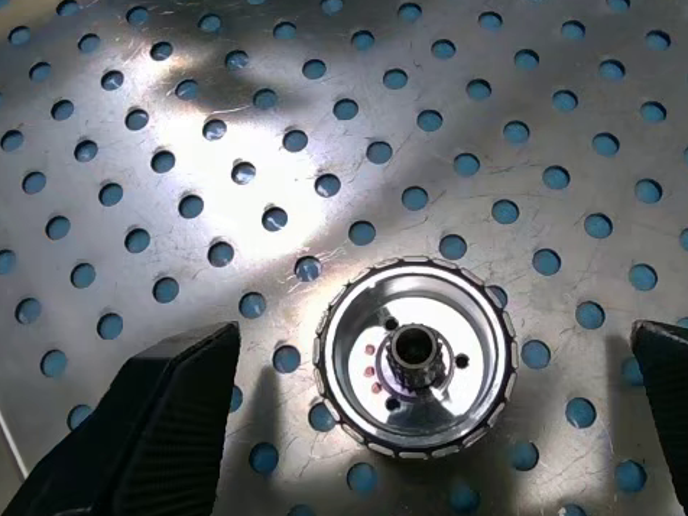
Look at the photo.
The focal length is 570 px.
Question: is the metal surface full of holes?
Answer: yes, it is

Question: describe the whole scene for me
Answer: a round, shiny metal part with a hollow post in its center sits on a scratched metal sheet full of round holes that look blue. two black gripper fingers reach in from the left and right sides. a bright patch of light reflects off the sheet.

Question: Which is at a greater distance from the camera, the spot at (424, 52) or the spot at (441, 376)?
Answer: the spot at (424, 52)

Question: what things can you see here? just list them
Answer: round metal part, perforated metal sheet, two black gripper fingers

